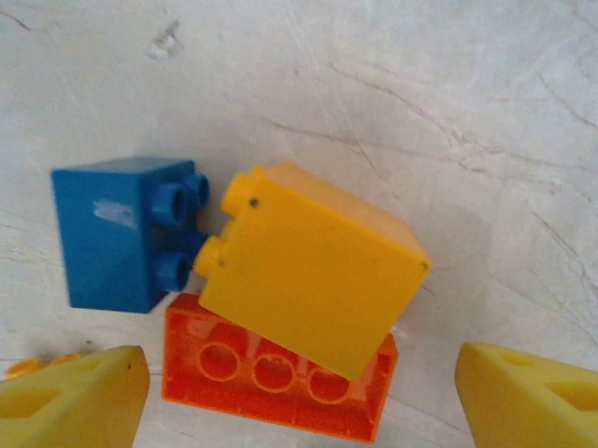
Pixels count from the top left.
<question>Reading the image from left to right, which do you come to first, the blue brick at (117, 234) or the upturned orange brick at (276, 378)?</question>
<answer>the blue brick</answer>
<question>Which horizontal direction in the image must a gripper holding the upturned orange brick at (276, 378) go to deliver it to the blue brick at (117, 234), left or right?</question>
<answer>left</answer>
<question>If a gradient fades the image to black at its bottom edge, which of the upturned orange brick at (276, 378) or the yellow brick at (313, 266) would be dimmed more?</question>
<answer>the upturned orange brick</answer>
